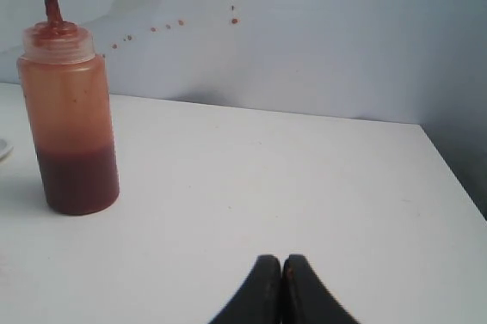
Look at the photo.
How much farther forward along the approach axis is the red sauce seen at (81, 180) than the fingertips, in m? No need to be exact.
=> 0.29m.
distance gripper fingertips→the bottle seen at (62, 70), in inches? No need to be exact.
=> My estimate: 13in.
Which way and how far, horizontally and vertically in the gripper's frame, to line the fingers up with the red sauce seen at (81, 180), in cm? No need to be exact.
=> Go 19cm to the left and 6cm down.
